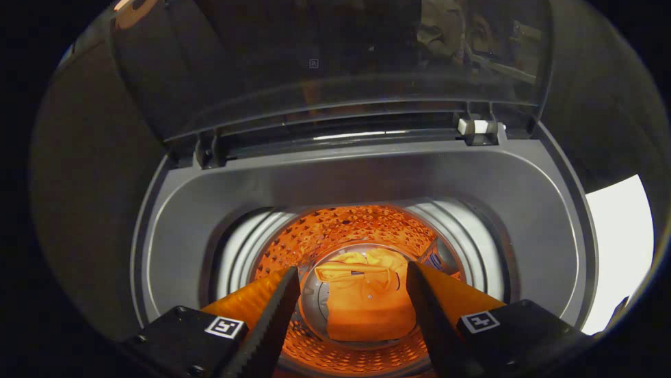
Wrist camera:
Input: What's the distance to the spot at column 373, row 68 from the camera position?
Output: approximately 14.9 cm
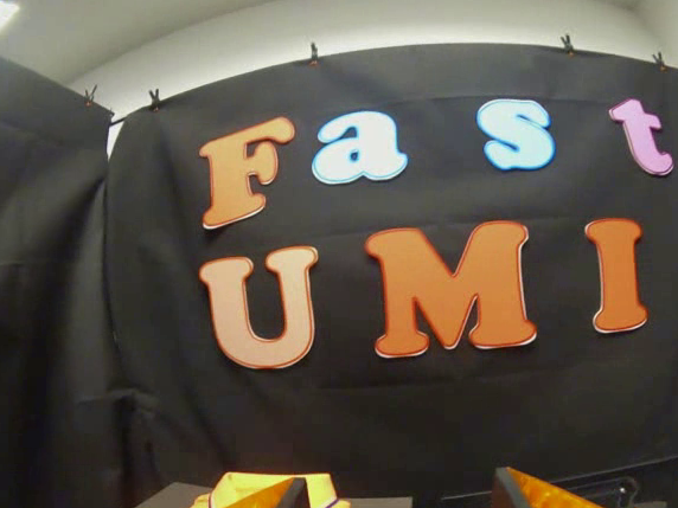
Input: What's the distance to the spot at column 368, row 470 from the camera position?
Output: approximately 78.0 cm
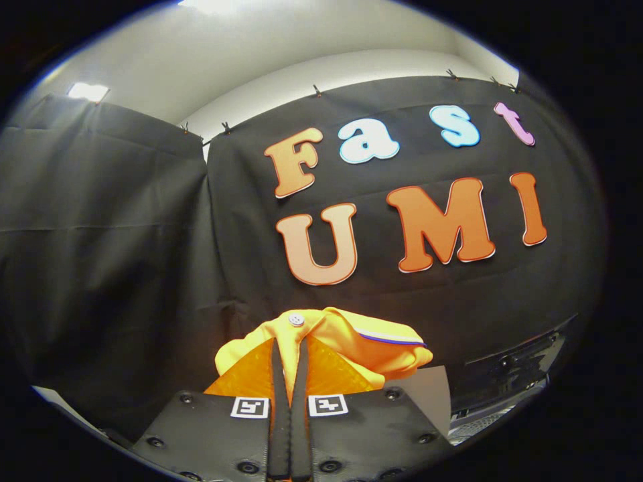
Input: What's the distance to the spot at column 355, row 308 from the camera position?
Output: approximately 74.4 cm
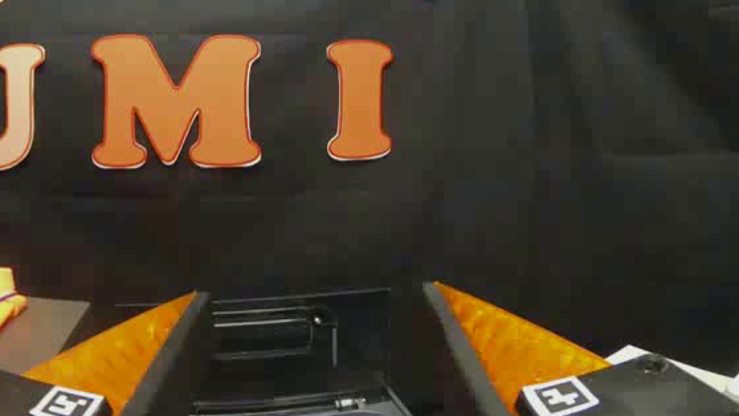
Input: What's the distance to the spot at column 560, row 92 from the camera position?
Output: approximately 111.5 cm
